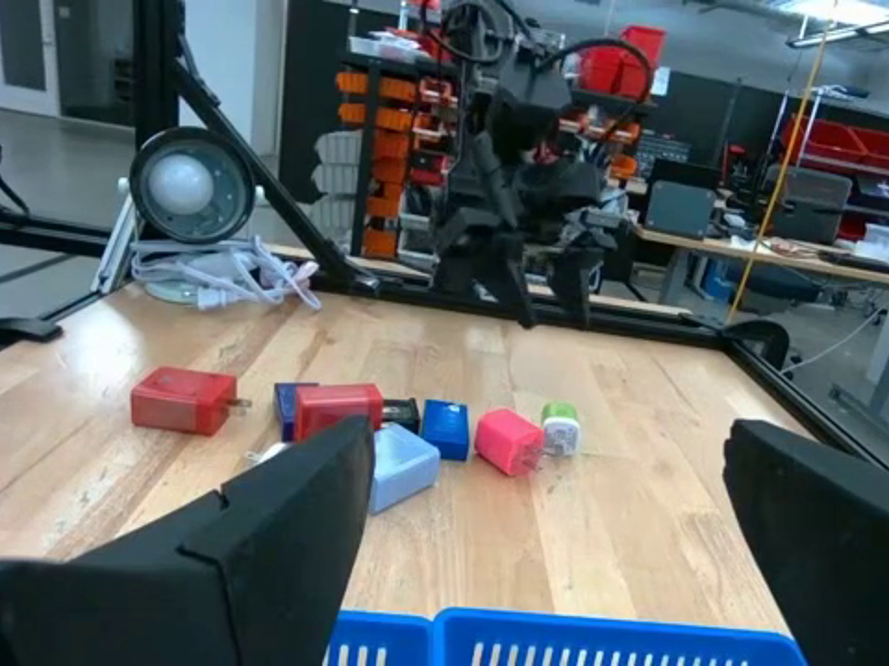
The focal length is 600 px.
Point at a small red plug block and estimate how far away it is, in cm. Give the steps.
Pixel: (182, 398)
Endpoints: (180, 430), (188, 371)
Size in the image = √((188 − 180)² + (430 − 371)²) = 60 px
Real size ≈ 4.4 cm
Depth = focal length × real size / size in the image = 600 × 4.4 / 60 = 44.0 cm
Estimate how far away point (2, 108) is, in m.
4.584
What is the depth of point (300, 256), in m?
0.753
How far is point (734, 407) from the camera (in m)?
0.619
